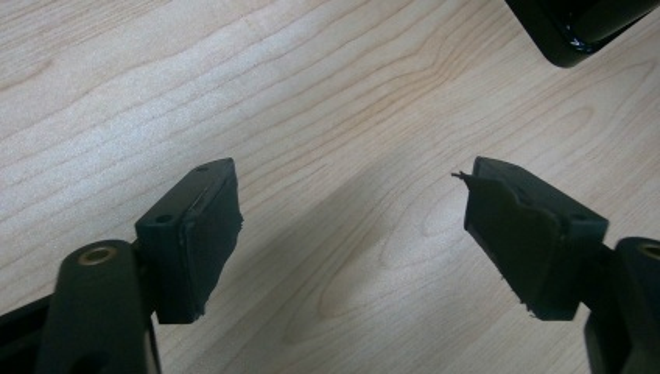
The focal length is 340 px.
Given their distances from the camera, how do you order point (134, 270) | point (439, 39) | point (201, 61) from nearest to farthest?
point (134, 270), point (201, 61), point (439, 39)

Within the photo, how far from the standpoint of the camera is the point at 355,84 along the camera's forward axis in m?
0.14

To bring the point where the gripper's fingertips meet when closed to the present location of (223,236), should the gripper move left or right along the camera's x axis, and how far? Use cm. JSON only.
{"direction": "left", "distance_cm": 3.7}

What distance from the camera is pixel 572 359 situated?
138 mm

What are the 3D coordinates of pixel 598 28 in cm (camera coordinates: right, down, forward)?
(11.1, -6.5, 13.8)

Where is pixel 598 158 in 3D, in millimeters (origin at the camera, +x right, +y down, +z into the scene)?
(124, -13, 154)

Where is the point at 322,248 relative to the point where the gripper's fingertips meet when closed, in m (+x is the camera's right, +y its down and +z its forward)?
(-0.013, 0.021, 0.015)

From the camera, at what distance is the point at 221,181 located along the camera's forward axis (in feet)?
0.28

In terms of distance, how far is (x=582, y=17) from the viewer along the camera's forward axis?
140 mm

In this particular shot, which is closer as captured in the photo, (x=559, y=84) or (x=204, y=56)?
(x=204, y=56)

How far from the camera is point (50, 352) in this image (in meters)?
0.05

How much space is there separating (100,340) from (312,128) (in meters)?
0.10

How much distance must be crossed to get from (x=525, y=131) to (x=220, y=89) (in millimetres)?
131

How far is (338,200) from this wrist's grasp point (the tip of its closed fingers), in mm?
20

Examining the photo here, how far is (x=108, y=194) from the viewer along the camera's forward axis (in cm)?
11.6

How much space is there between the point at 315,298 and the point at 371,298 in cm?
2.1

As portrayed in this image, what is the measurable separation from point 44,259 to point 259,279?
7.0 cm

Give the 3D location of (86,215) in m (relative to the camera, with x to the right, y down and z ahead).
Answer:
(-0.083, 0.010, 0.114)

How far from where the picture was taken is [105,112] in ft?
0.39

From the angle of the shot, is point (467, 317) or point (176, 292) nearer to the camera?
point (176, 292)

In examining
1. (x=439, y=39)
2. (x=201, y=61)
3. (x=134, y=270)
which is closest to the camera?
(x=134, y=270)

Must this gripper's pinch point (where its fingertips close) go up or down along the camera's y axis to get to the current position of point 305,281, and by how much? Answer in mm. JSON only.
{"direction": "down", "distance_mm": 32}

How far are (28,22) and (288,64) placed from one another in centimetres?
9.2

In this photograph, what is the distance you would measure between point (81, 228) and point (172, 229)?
0.07 metres

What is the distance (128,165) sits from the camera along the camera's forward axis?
0.388 feet

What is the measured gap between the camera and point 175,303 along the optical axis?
7.2 cm

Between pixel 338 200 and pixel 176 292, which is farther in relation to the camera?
pixel 338 200
